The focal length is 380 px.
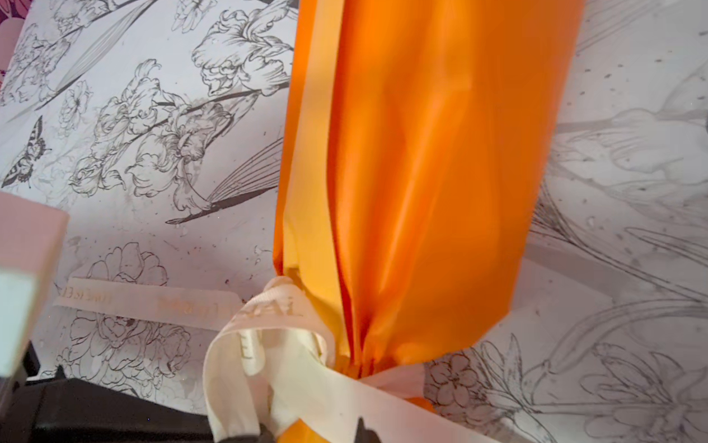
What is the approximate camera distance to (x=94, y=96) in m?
0.38

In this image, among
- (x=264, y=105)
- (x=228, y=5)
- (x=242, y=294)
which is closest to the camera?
(x=242, y=294)

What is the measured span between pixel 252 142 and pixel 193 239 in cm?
8.0

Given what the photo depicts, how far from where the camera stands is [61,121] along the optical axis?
392 millimetres

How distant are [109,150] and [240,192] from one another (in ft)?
0.57

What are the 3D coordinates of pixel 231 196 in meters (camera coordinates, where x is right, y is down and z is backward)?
(-0.090, -0.017, -0.268)

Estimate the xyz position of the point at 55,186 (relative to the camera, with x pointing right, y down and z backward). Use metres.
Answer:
(-0.307, -0.033, -0.360)

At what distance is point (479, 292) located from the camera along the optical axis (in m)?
0.15

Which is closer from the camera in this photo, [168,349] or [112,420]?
[112,420]

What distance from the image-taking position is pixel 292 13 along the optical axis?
0.30 m

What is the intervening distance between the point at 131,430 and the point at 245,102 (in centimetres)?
23.0

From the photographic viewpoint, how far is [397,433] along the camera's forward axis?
14.5 centimetres

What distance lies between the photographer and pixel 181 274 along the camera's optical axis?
26.6 centimetres

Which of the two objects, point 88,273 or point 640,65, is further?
point 88,273

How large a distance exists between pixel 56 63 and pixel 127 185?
0.821 ft

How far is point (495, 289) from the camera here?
0.497 ft

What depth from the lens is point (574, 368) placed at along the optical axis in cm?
17.0

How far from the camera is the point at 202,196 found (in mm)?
279

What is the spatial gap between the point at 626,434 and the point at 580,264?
2.56 inches

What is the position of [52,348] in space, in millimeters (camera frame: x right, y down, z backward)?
(-259, 102, -295)

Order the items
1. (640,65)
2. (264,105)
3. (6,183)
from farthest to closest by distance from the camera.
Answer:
(6,183), (264,105), (640,65)

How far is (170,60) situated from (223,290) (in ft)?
0.74

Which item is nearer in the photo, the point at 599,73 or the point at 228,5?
the point at 599,73
